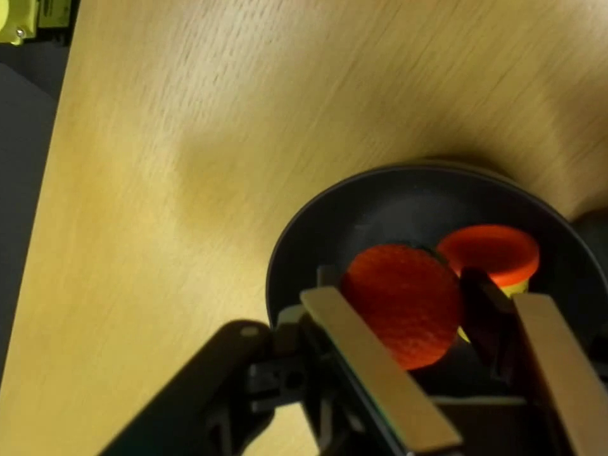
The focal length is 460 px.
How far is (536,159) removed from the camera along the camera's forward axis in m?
0.242

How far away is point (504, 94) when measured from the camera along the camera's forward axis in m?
0.233

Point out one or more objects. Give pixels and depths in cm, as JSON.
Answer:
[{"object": "round red plastic fruit", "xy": [406, 323], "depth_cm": 14.6}]

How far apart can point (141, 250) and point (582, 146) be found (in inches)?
12.07

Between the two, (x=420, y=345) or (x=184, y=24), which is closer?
(x=420, y=345)

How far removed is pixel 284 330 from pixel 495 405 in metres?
0.055

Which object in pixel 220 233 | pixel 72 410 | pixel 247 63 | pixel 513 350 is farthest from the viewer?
pixel 72 410

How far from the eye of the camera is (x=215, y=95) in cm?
28.9

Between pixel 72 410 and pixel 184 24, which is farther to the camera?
pixel 72 410

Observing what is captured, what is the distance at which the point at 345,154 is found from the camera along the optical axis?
27.7cm

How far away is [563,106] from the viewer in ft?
0.743

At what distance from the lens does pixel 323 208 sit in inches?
9.15

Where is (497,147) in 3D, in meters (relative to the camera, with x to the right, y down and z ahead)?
(0.103, -0.043, 0.246)

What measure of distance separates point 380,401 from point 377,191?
17.5 cm

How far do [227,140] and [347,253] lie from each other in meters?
0.106

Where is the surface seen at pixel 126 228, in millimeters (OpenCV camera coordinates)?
(-136, 1, 363)

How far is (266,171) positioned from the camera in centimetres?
30.1

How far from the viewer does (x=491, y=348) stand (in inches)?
5.61
